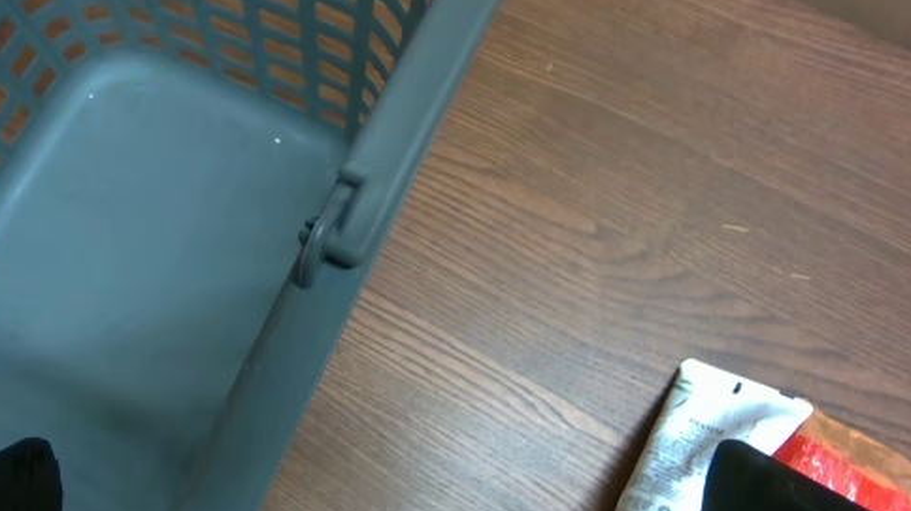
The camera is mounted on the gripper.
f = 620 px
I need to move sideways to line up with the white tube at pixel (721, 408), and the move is 21 cm right.
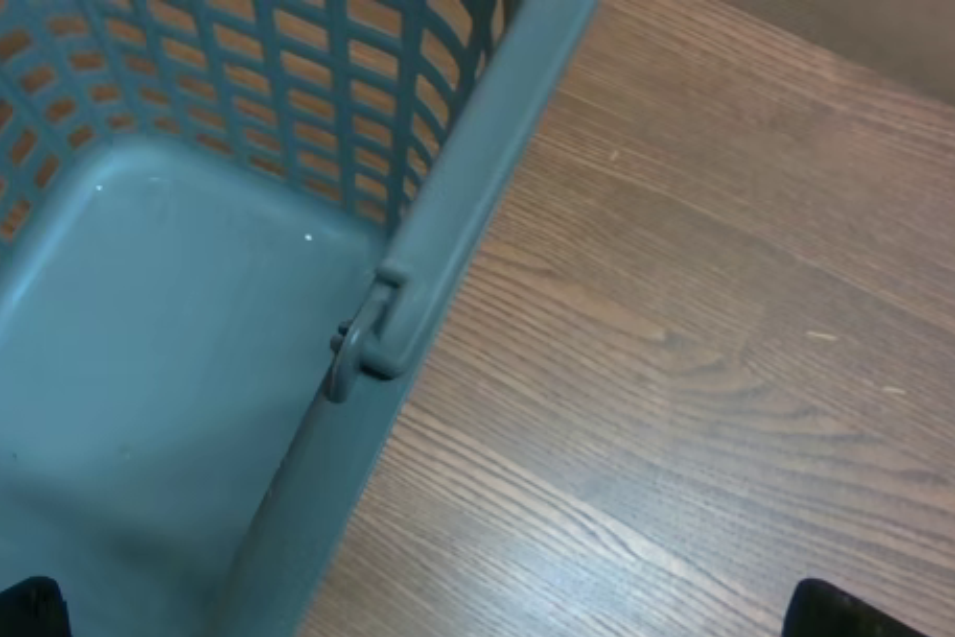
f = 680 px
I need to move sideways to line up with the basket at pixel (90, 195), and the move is 20 cm left.
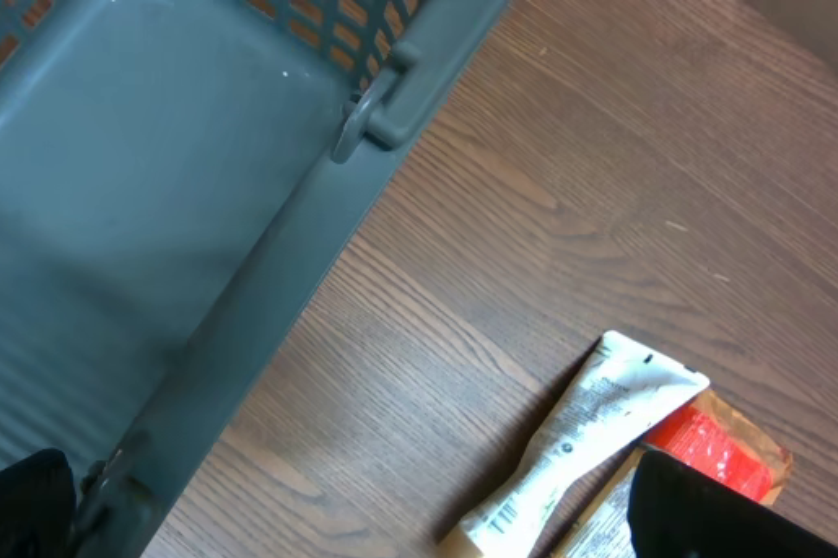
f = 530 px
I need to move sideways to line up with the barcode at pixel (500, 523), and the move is 10 cm right.
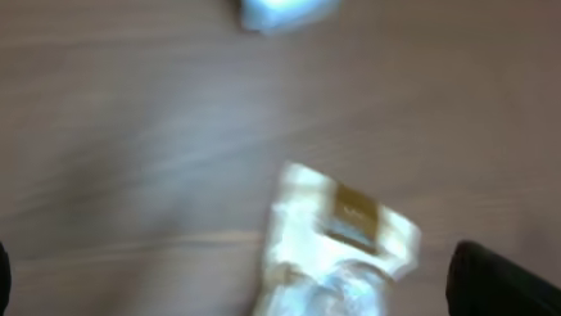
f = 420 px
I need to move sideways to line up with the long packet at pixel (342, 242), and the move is 13 cm right.
